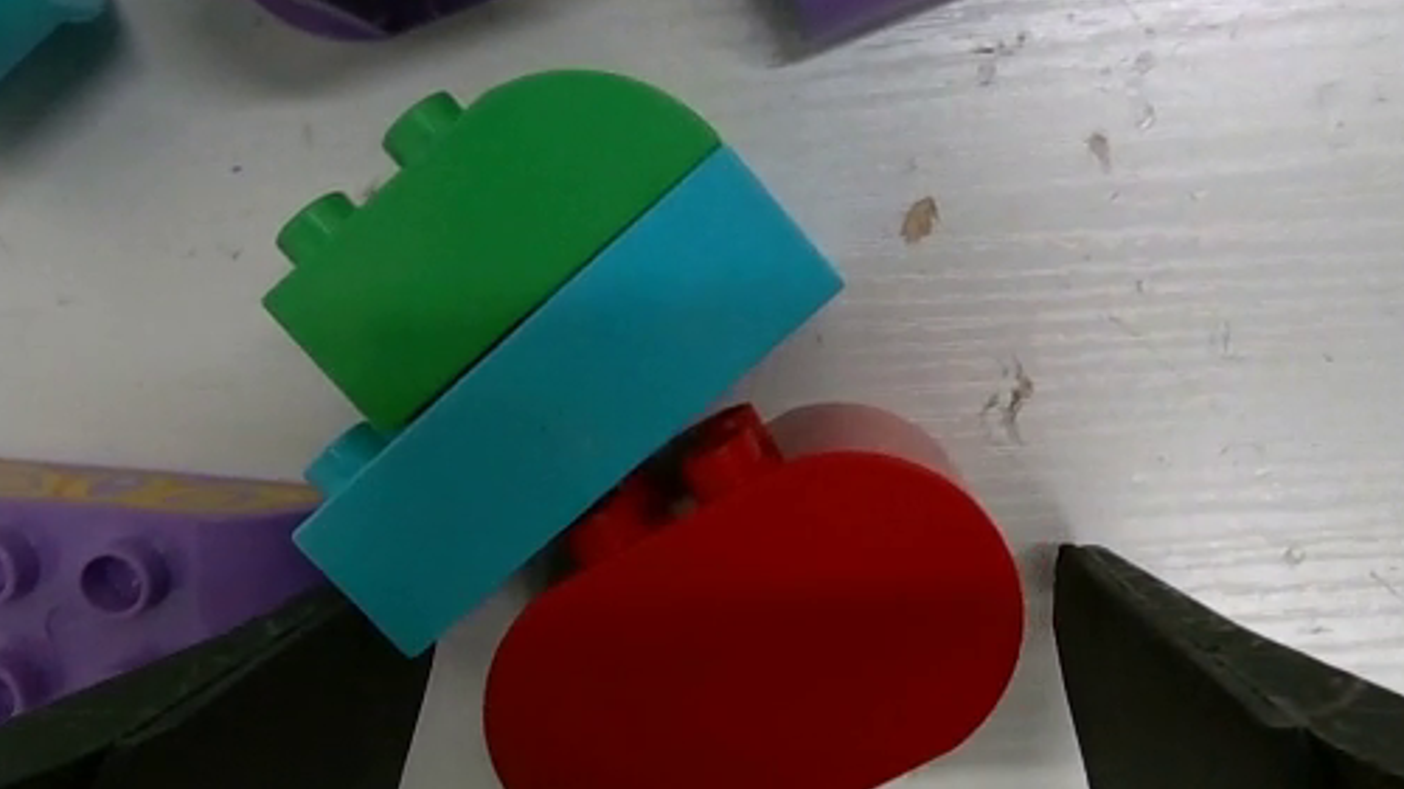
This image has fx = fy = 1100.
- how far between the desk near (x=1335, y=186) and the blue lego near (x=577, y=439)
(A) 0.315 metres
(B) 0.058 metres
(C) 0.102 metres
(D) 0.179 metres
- C
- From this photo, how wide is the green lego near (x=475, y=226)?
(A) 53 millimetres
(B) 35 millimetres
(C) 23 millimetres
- C
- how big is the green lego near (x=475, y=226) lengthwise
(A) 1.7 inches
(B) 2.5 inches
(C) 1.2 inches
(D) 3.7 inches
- A
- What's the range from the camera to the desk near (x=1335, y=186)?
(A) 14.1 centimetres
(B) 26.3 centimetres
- A
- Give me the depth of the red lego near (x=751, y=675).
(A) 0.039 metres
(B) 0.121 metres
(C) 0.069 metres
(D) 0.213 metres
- B
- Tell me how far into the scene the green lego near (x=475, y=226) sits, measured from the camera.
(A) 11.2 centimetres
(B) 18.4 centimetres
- A
